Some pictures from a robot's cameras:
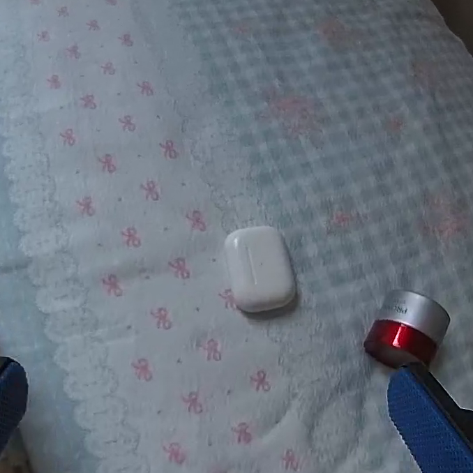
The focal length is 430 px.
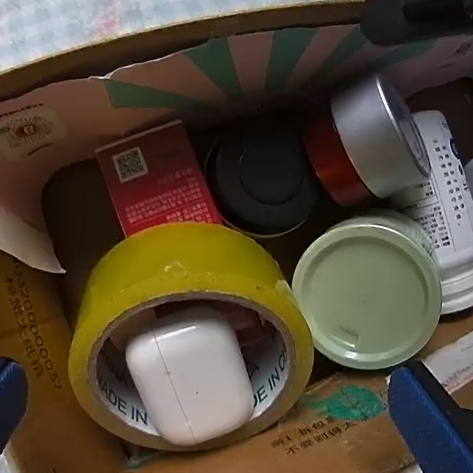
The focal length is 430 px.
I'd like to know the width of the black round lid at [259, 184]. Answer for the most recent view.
It measures about 45mm.
